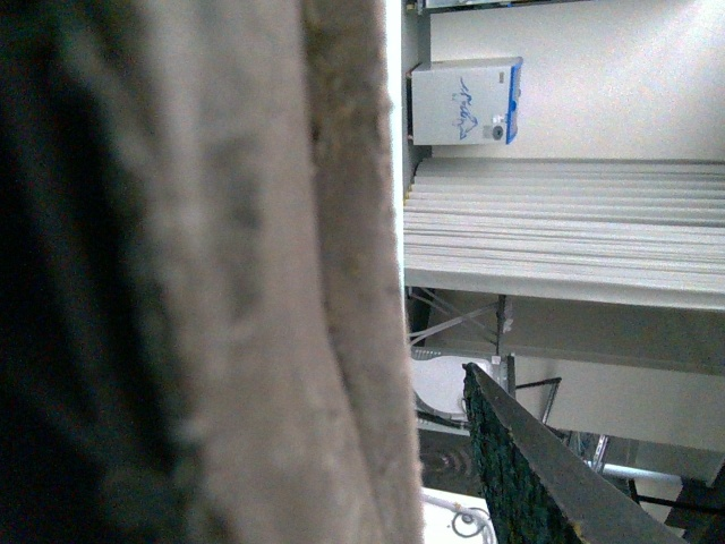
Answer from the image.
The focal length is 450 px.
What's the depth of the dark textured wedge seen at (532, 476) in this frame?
Close to 70 millimeters.

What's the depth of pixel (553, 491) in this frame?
Close to 65 millimeters.

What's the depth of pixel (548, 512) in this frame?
Close to 66 millimeters.

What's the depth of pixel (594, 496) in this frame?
Close to 64 millimeters.

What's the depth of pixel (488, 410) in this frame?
Close to 85 millimeters.

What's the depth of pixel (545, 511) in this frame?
Close to 67 millimeters.

